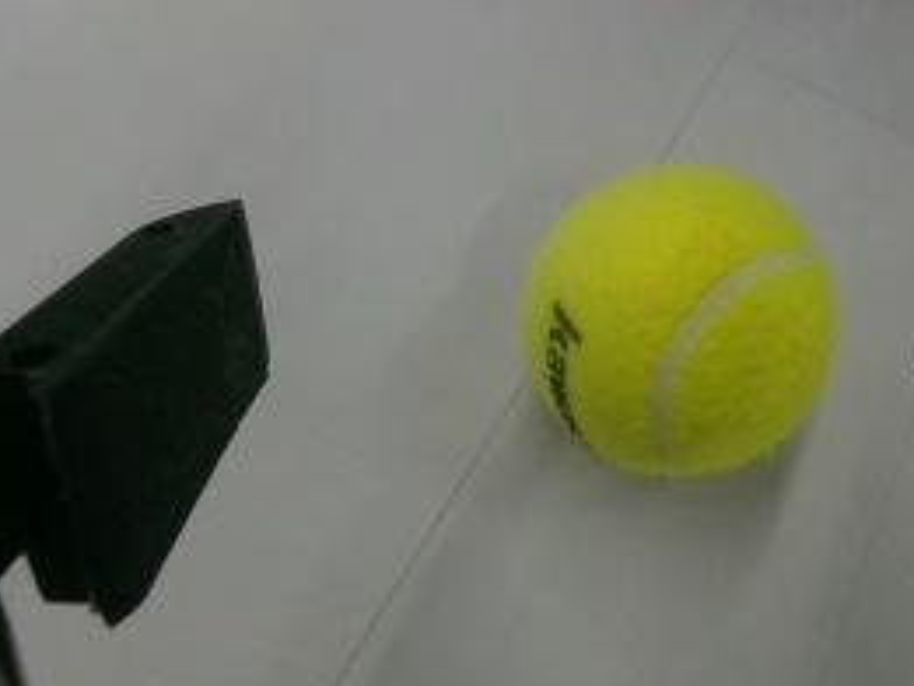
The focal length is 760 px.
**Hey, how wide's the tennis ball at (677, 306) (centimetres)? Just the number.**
6.2

